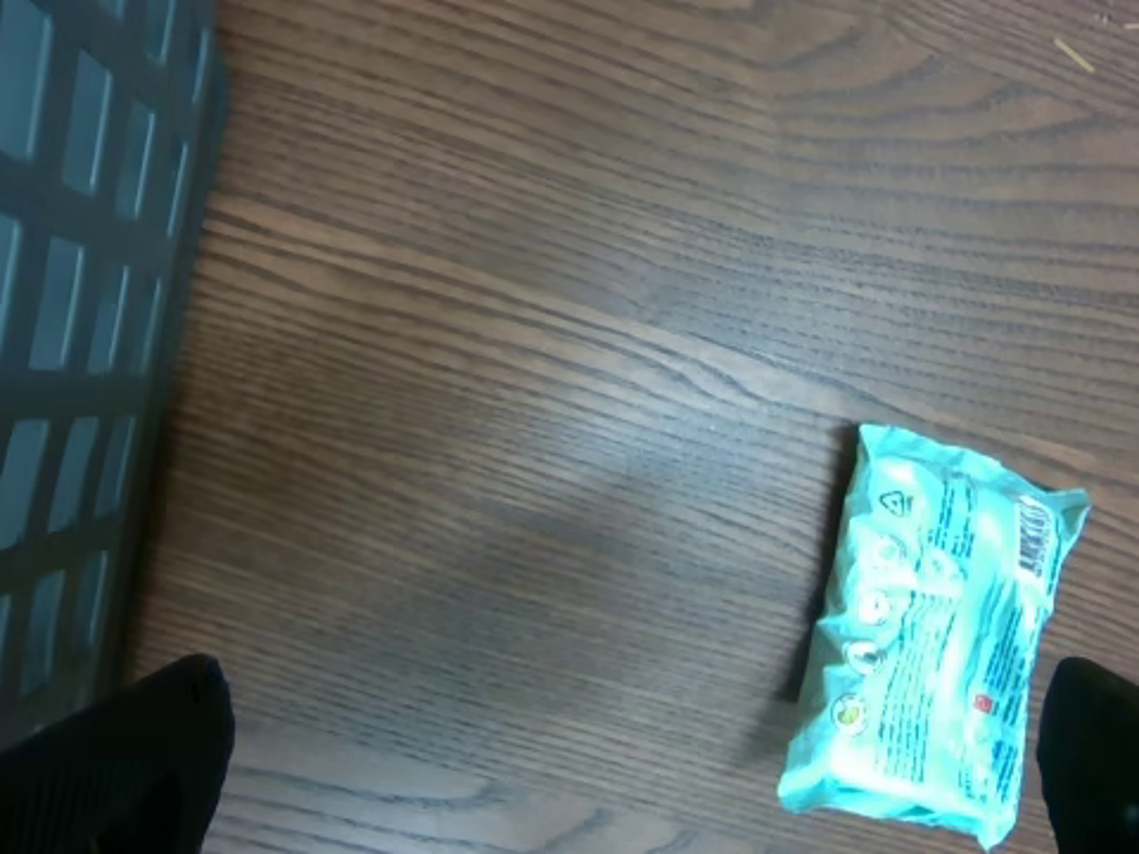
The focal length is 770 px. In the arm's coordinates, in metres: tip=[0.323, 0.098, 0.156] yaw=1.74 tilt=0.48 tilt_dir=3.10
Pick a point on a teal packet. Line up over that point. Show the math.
Teal packet: pixel (957, 537)
Going straight down, the gripper lands at: (569, 533)
Error right in the picture ≈ 0.125 m
Error up in the picture ≈ 0.001 m
Picture right, in the arm's axes = (cos(yaw), sin(yaw)) = (cos(1.74), sin(1.74)) = (-0.168, 0.986)
Picture up, in the arm's axes = (-sin(yaw), cos(yaw)) = (-0.986, -0.168)
Move = error right * picture right + error up * picture up = 0.125 * (-0.168, 0.986) + 0.001 * (-0.986, -0.168) = (-0.022, 0.123) m
New position = tip + move = (0.323, 0.098) + (-0.022, 0.123) = (0.301, 0.221) m
Length of the move = sqrt((-0.022)^2 + 0.123^2) = 0.125 m
Lined up to begin with (within 0.02 m)? 0.125 >= 0.02, so no
